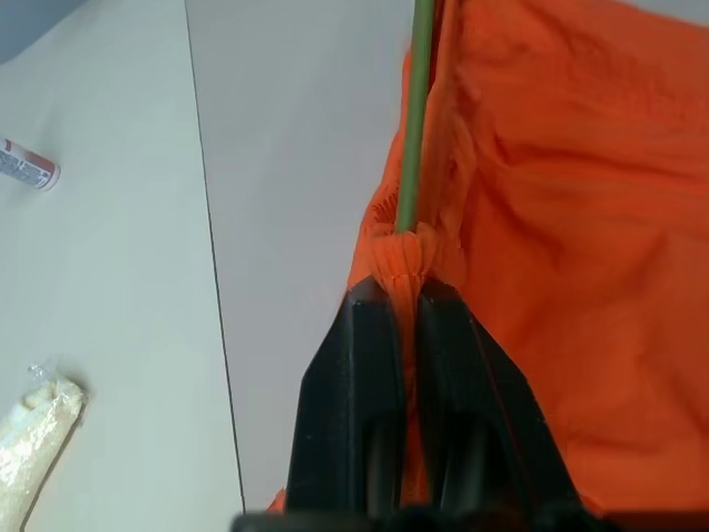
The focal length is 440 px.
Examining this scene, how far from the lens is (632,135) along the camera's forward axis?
0.23m

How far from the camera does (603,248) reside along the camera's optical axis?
0.22 m

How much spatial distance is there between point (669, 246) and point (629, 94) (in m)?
0.09

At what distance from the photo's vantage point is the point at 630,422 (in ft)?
0.63

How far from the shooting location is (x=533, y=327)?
0.711 feet

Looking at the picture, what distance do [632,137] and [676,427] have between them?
144 millimetres

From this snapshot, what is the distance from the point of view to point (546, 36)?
254 mm

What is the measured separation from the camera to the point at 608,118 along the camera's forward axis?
0.23 meters

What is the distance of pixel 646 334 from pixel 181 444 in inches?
11.87

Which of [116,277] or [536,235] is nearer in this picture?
[536,235]

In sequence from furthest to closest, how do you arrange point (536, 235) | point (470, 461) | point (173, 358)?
point (173, 358)
point (536, 235)
point (470, 461)

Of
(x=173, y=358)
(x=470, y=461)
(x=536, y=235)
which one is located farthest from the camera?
(x=173, y=358)

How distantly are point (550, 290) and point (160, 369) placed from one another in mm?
292

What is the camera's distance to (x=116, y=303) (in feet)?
1.30

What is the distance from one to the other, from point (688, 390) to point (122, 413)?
1.229ft

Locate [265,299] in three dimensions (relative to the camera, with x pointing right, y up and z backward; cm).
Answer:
(-6.6, -2.6, -32.6)

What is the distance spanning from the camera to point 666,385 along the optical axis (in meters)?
0.19

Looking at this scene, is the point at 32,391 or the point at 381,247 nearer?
the point at 381,247

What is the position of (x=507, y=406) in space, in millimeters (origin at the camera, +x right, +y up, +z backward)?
(23, -21, -64)

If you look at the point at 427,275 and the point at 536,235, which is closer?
the point at 427,275

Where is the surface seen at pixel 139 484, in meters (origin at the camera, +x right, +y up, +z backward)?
(-0.158, -0.162, -0.317)

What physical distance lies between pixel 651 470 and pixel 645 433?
0.01 metres

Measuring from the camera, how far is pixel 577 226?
223mm
